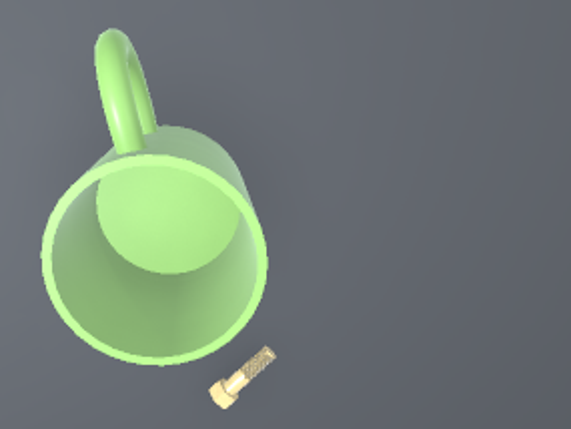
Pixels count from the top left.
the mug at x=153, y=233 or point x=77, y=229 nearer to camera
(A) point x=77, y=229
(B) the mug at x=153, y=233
(A)
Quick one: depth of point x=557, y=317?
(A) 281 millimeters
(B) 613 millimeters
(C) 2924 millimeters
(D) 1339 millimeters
(A)
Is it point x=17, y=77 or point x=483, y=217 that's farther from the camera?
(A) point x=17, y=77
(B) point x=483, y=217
(B)
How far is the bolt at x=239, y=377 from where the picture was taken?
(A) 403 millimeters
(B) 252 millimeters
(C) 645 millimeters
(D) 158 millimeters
(B)
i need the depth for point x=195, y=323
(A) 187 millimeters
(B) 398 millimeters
(A)
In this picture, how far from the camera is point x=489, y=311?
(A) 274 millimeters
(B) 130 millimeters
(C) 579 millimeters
(A)
